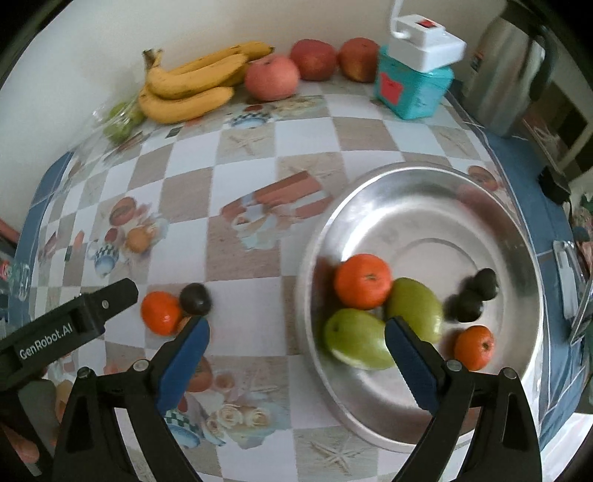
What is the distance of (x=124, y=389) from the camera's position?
0.162ft

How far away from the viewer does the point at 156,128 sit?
265 millimetres

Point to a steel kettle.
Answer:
(508, 71)

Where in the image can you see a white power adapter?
[426,41]

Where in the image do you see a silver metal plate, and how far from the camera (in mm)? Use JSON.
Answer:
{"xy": [426, 208], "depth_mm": 179}

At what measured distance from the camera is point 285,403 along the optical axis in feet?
0.464

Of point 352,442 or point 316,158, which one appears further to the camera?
point 316,158

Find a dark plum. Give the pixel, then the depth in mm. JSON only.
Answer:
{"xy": [195, 299], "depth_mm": 154}

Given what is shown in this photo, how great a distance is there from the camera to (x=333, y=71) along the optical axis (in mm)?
251

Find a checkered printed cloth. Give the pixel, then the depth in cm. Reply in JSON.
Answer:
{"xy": [237, 148], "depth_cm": 22.0}

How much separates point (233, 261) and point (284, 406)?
0.400 feet

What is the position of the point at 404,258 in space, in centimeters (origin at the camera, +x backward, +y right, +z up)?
(-17.0, 8.9, -0.3)

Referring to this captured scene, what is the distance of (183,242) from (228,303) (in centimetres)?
7.4

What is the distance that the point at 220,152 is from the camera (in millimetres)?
221

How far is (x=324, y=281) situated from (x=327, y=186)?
0.299ft

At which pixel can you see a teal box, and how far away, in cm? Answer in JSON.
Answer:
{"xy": [411, 89], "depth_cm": 18.0}

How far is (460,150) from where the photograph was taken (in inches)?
8.08

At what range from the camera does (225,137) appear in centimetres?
22.9

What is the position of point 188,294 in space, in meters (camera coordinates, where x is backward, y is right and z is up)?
(-0.155, -0.080, -0.029)

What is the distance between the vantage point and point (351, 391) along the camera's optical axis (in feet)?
0.418

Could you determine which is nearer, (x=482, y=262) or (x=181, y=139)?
(x=482, y=262)

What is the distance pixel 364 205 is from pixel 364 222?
0.014 meters

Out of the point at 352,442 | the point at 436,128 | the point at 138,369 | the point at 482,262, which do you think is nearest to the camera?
the point at 138,369
